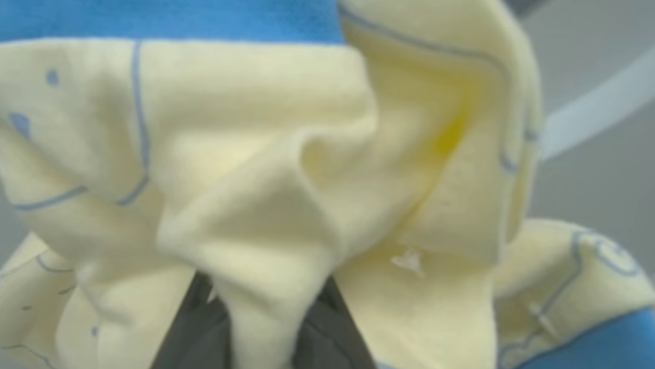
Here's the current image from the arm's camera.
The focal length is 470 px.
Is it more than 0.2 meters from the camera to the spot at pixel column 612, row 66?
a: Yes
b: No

a

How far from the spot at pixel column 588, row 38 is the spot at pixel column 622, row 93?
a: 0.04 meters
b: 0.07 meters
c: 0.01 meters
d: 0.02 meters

a

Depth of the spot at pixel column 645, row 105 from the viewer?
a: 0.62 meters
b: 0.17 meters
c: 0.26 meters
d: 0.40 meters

c

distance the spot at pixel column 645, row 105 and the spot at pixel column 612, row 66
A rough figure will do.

0.03 meters.

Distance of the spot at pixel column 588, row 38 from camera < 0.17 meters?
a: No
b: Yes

a

